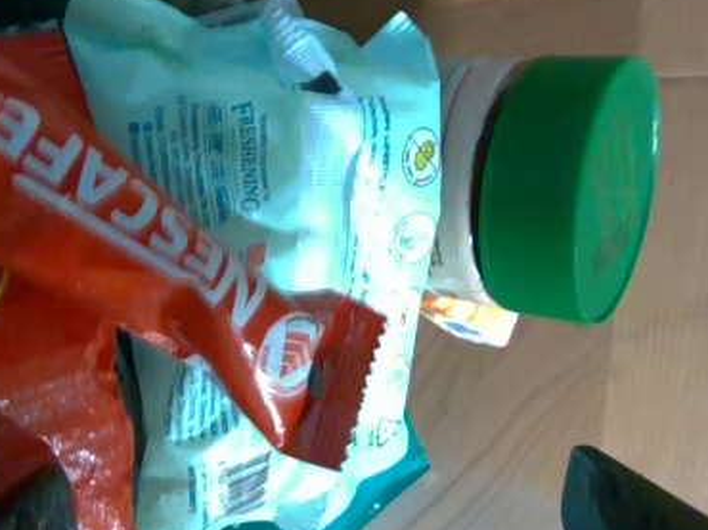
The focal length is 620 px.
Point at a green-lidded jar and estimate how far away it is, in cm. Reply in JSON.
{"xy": [550, 125], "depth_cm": 13.6}
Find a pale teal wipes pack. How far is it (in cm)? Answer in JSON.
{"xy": [274, 119], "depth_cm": 11.7}
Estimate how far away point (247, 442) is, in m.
0.137
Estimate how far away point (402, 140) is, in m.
0.135
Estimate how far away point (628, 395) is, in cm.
53.8
